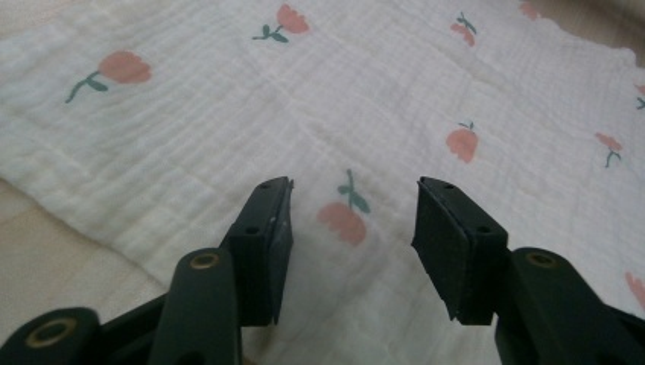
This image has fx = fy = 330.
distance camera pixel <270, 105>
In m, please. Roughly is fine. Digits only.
0.13
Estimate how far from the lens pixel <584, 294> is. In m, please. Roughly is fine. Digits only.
0.06
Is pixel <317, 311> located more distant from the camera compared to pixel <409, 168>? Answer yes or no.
No.
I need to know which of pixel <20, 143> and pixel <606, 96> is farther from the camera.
pixel <606, 96>
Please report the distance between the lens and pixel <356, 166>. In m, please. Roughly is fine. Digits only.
0.13
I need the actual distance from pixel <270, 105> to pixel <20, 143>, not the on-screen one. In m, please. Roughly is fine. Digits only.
0.08
